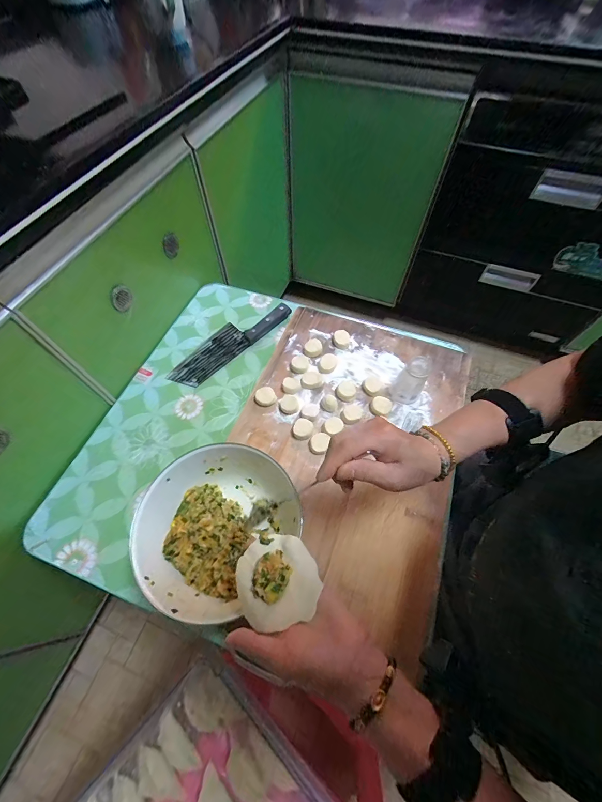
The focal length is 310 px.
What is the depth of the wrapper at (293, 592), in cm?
31.8
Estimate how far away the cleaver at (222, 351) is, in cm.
62.6
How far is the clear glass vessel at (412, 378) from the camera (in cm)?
51.6
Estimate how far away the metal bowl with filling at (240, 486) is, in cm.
41.7
